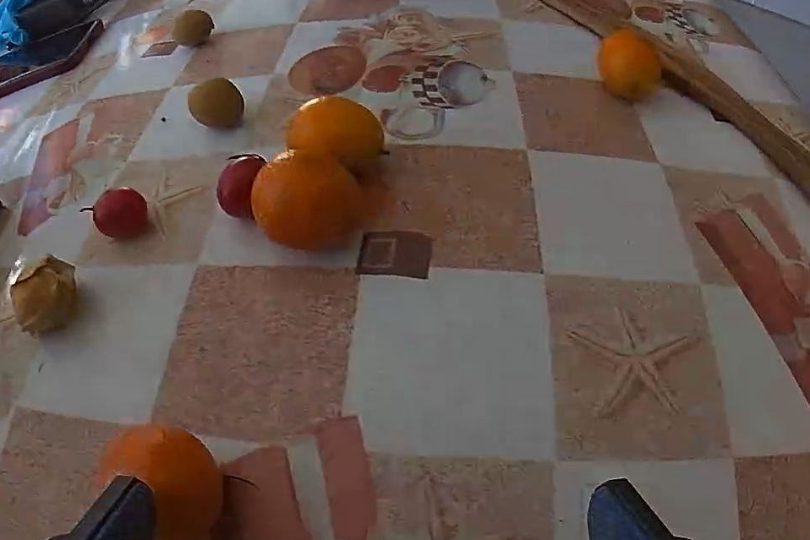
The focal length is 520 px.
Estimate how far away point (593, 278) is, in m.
0.172
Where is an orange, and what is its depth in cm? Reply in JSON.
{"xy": [183, 476], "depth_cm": 12.3}
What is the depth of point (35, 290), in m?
0.167
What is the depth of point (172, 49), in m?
0.292
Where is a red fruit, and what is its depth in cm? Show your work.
Location: (234, 186)
Edge pixels: (230, 215), (246, 155)
Apparent span = sqrt((246 - 230)^2 + (215 - 155)^2) = 62 px
Physical span: about 2.4 cm
Distance = focal length * physical span / apparent span = 520 * 2.4 / 62 = 20.1 cm
